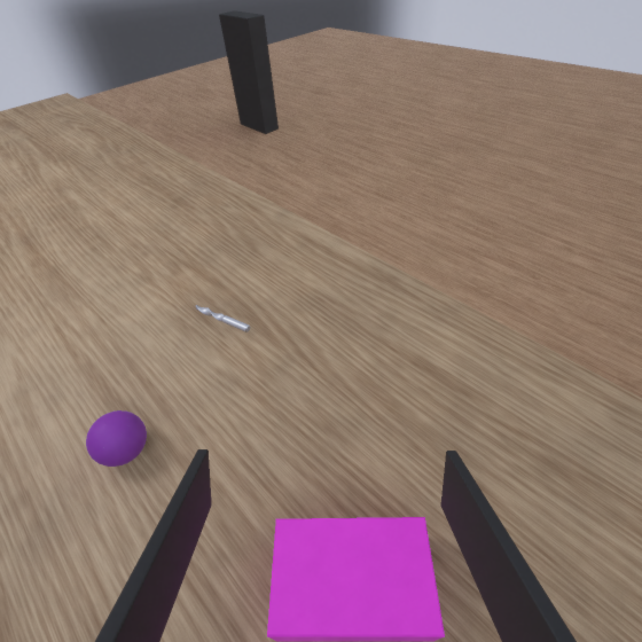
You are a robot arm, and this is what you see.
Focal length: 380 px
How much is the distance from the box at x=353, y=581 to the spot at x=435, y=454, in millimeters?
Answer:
Estimated: 112 millimeters.
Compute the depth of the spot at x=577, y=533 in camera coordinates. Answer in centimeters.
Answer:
Approximately 24.5 centimeters.
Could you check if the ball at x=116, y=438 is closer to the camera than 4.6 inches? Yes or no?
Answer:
No.
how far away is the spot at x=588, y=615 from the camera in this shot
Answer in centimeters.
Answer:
About 21.8 centimeters.
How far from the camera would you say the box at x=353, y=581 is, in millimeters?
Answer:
It's about 204 millimeters away.
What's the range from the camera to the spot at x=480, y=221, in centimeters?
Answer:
193.4 centimeters from the camera.
